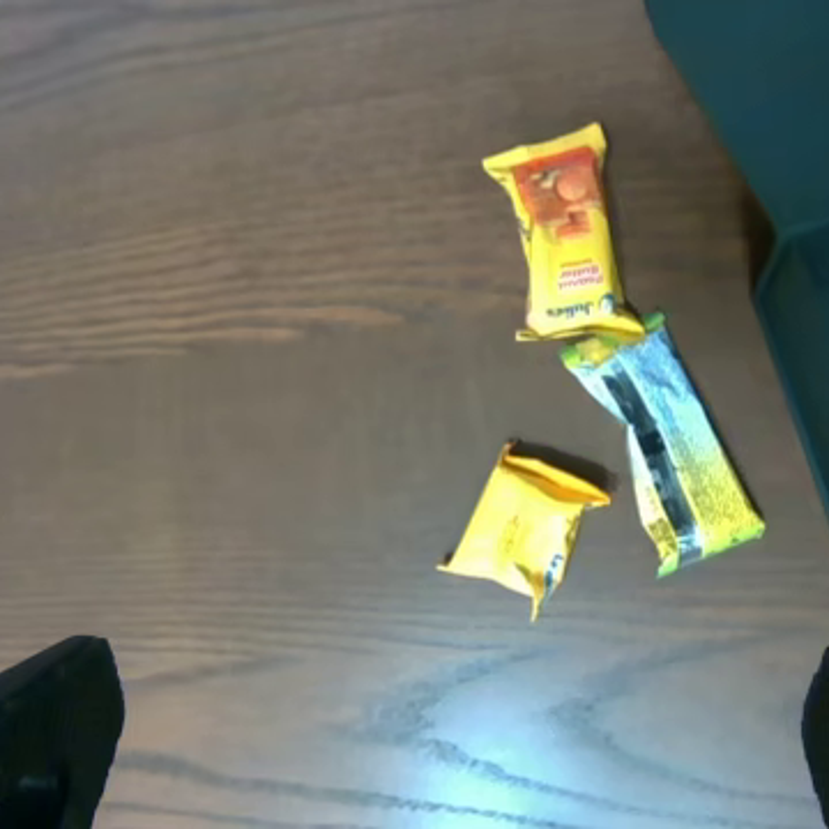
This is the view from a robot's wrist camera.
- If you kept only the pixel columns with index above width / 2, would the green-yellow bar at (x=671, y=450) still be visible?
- yes
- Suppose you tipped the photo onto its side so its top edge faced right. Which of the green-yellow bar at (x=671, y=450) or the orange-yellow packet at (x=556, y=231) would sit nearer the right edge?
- the orange-yellow packet
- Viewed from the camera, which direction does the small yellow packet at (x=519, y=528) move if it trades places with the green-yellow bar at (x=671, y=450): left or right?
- right
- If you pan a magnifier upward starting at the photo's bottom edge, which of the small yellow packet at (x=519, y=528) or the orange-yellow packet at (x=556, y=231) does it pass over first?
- the small yellow packet
